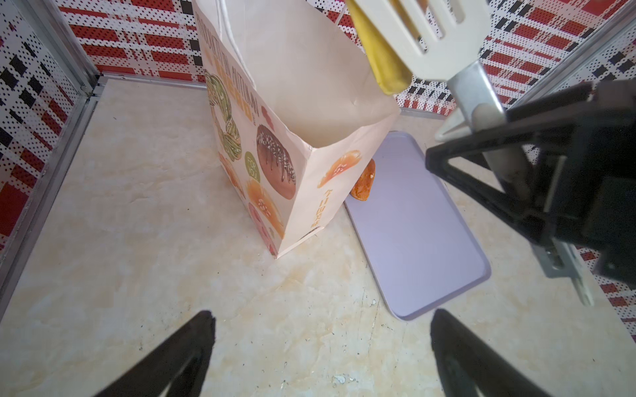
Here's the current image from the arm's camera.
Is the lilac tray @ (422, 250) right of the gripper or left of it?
Right.
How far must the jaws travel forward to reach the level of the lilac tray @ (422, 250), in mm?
300 mm.
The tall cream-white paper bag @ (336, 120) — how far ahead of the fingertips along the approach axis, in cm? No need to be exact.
26 cm.
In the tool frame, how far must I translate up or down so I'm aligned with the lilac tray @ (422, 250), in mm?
Down 212 mm.
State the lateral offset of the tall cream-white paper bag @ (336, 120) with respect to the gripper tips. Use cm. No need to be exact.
Right 2 cm.
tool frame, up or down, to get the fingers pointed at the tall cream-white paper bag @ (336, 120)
Up.
